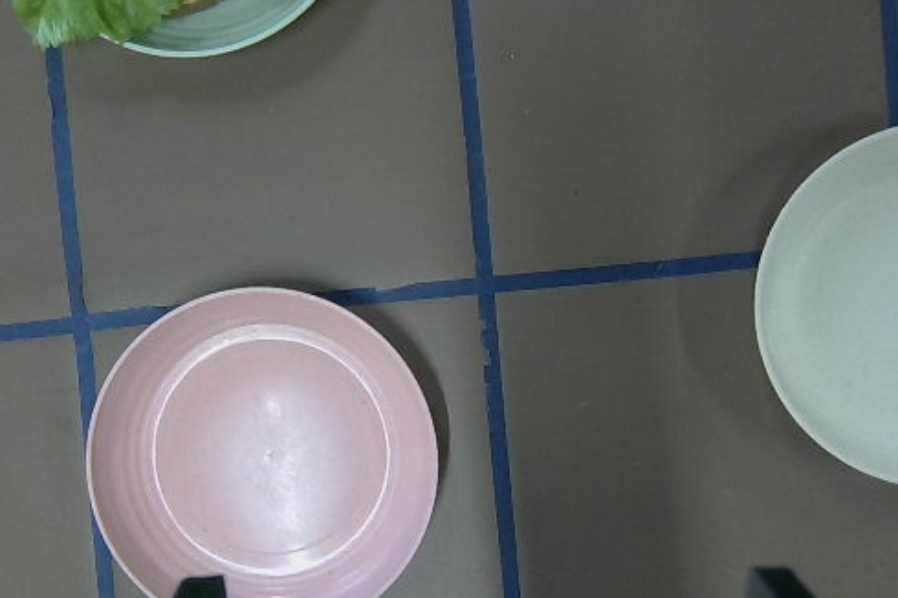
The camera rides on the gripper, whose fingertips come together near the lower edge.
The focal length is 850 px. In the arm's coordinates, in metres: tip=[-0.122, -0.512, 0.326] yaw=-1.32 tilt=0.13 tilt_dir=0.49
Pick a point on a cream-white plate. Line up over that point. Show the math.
Cream-white plate: at (876, 274)
Where the gripper would land: (460, 389)
Offset right in the picture ≈ 0.239 m
Offset up in the picture ≈ 0.063 m
Picture right, in the arm's axes = (cos(yaw), sin(yaw)) = (cos(-1.32), sin(-1.32)) = (0.248, -0.969)
Picture up, in the arm's axes = (-sin(yaw), cos(yaw)) = (0.969, 0.248)
Move = offset right · picture right + offset up · picture up = 0.239 · (0.248, -0.969) + 0.063 · (0.969, 0.248) = (0.120, -0.216) m
Target = tip + move = (-0.122, -0.512) + (0.120, -0.216) = (-0.002, -0.728) m
Distance to move = √(0.120² + (-0.216)²) = 0.247 m
Lined up before the move (within 0.02 m)? 0.247 ≥ 0.02, so no
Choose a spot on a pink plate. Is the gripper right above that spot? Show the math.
Pink plate: at (261, 433)
Where the gripper would land: (460, 389)
Offset right in the picture ≈ -0.119 m
Offset up in the picture ≈ -0.024 m
Picture right, in the arm's axes = (cos(yaw), sin(yaw)) = (cos(-1.32), sin(-1.32)) = (0.248, -0.969)
Picture up, in the arm's axes = (-sin(yaw), cos(yaw)) = (0.969, 0.248)
Move = offset right · picture right + offset up · picture up = -0.119 · (0.248, -0.969) + (-0.024) · (0.969, 0.248) = (-0.053, 0.109) m
Target = tip + move = (-0.122, -0.512) + (-0.053, 0.109) = (-0.175, -0.403) m
Distance to move = √((-0.053)² + 0.109²) = 0.121 m
Lined up (within 0.02 m)? 0.121 ≥ 0.02, so no
